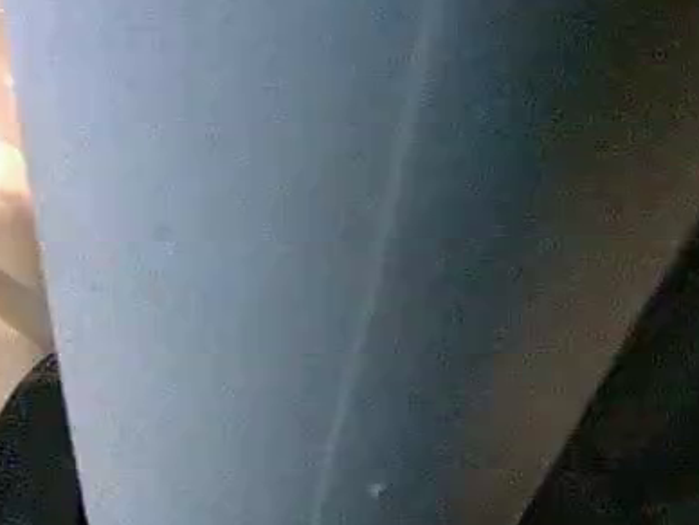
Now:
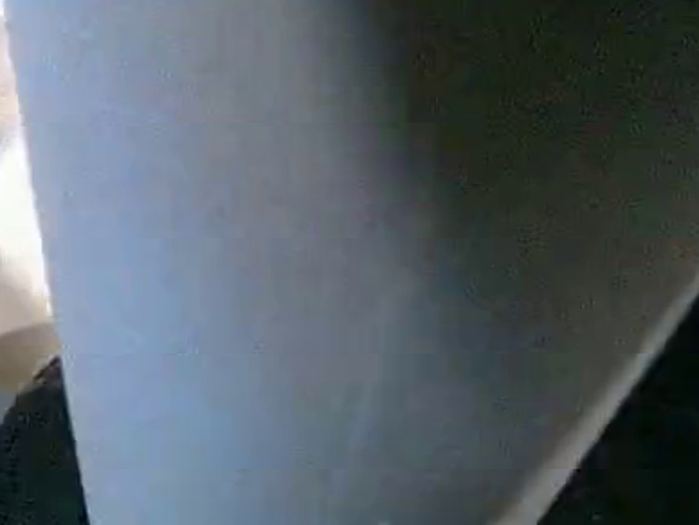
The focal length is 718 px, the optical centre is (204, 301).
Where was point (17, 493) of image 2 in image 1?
on the gripper
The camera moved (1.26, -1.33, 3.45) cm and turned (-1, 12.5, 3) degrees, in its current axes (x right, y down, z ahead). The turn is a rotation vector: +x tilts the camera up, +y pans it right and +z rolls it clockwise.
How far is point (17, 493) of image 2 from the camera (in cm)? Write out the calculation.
In image 1: it moves with the camera, so can't triangulate
Depth by eye ~ 7.4 cm
